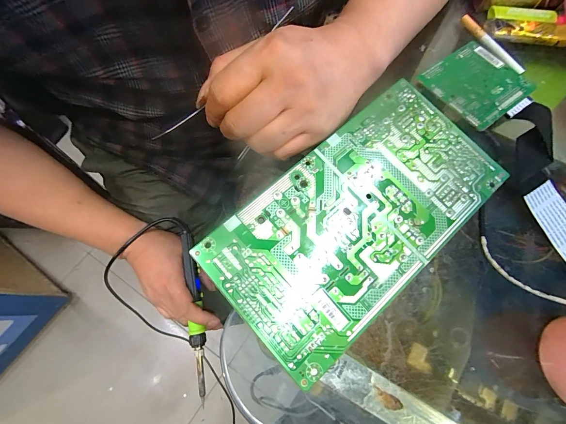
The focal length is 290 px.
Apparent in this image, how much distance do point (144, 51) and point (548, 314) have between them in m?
0.420

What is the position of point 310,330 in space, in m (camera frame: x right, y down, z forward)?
(0.017, 0.074, 0.180)

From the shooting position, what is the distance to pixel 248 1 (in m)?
0.250

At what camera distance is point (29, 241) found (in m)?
1.013

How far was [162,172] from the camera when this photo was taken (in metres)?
0.436

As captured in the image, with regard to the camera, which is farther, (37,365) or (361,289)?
(37,365)

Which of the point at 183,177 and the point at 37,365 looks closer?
the point at 183,177

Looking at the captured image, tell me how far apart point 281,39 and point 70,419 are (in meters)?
1.204

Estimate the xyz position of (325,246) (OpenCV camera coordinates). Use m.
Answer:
(0.029, 0.023, 0.195)

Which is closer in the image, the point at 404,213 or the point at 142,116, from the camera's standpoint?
the point at 404,213

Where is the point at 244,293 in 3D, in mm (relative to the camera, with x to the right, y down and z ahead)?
(-25, 52, 183)

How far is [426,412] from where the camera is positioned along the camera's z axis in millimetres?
188

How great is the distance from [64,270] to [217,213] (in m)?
0.848

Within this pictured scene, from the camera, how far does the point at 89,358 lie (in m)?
0.926

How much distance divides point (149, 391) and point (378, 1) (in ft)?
3.563

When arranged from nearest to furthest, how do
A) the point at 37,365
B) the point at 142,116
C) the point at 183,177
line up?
1. the point at 142,116
2. the point at 183,177
3. the point at 37,365

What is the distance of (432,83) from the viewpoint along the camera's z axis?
0.813ft

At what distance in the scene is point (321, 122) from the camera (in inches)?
8.27

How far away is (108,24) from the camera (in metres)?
0.246

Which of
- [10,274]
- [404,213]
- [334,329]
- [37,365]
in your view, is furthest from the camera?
[37,365]

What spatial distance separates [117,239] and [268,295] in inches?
12.10

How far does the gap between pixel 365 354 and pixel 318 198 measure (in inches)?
4.37

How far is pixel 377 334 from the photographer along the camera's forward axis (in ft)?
0.646
